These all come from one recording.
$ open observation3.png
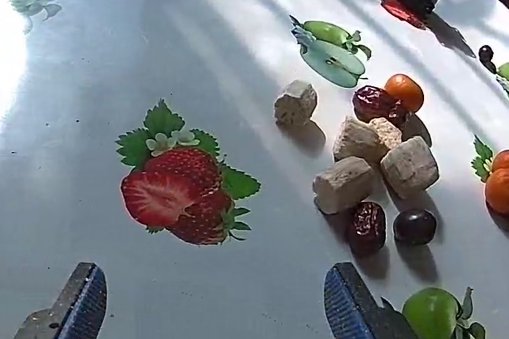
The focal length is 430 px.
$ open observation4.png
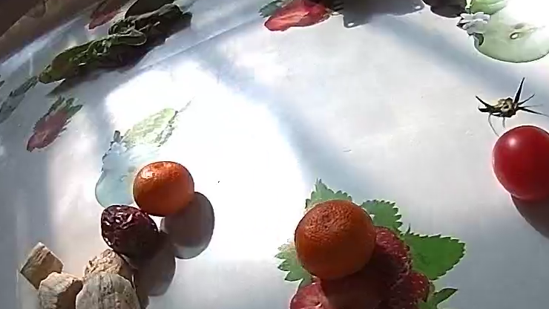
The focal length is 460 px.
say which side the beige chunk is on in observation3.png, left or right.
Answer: Right
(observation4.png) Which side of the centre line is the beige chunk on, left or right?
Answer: Left
